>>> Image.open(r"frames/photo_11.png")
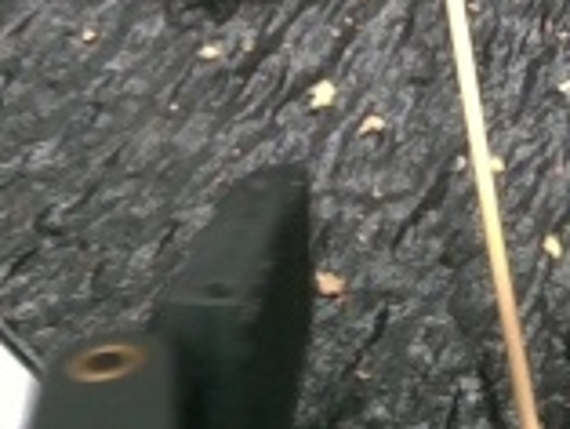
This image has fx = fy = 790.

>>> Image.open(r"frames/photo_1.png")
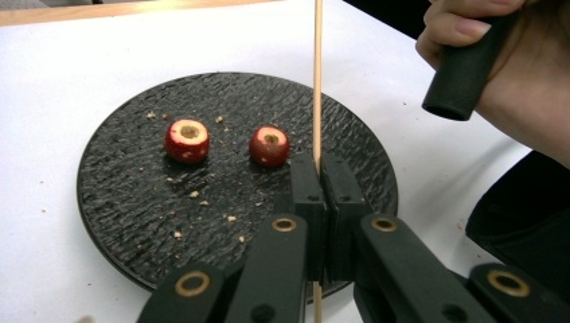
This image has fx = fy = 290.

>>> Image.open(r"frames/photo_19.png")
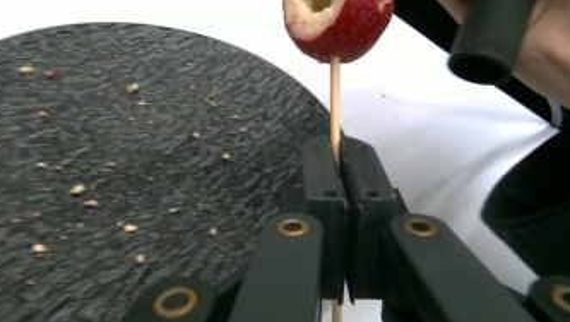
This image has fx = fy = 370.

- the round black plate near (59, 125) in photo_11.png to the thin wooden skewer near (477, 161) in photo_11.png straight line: 0.065 metres
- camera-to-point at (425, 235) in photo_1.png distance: 0.207 metres
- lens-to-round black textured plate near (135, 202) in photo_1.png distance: 0.169 metres
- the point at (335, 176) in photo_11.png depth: 0.126 metres
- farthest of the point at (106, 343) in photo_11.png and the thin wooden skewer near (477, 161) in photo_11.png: the thin wooden skewer near (477, 161) in photo_11.png
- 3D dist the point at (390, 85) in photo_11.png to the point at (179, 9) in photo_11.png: 0.037 metres
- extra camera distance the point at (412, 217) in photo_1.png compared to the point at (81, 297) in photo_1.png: 0.072 metres
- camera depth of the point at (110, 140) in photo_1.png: 0.192 metres
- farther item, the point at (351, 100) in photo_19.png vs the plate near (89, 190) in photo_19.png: the point at (351, 100) in photo_19.png
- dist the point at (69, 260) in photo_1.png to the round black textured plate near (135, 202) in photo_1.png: 0.044 metres
